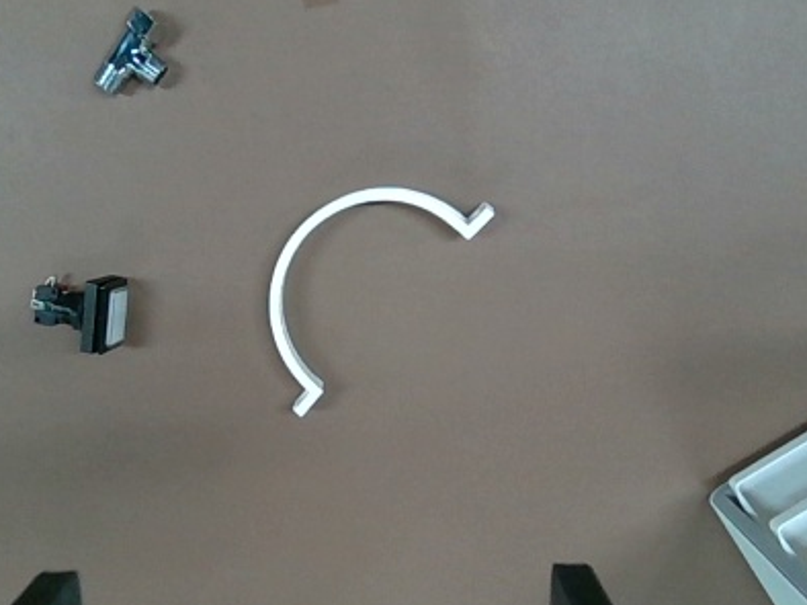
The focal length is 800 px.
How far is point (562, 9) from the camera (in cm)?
53.4
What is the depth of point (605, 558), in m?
0.603
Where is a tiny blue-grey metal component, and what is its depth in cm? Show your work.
Location: (134, 58)
Edge pixels: (115, 46), (165, 74)
Span in pixels = sqrt((165 - 115)^2 + (74 - 46)^2) = 57 px
Actual span: about 3.7 cm
Distance from the camera = focal length * actual span / span in pixels = 800 * 3.7 / 57 = 51.9 cm
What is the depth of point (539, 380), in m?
0.578
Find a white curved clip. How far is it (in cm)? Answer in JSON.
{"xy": [386, 193], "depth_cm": 54.7}
